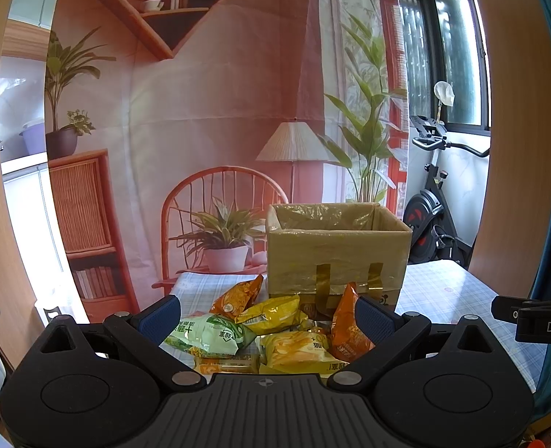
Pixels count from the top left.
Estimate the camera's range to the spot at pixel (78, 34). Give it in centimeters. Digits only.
48.6

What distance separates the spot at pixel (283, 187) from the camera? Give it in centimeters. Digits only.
84.2

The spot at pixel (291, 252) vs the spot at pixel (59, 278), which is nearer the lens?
spot at pixel (291, 252)

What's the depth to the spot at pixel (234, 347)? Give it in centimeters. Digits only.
38.0

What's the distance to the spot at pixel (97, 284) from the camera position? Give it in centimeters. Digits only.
71.9

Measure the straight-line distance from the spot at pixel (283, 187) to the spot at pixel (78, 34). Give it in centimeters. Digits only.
81.6

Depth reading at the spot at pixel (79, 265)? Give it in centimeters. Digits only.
68.5

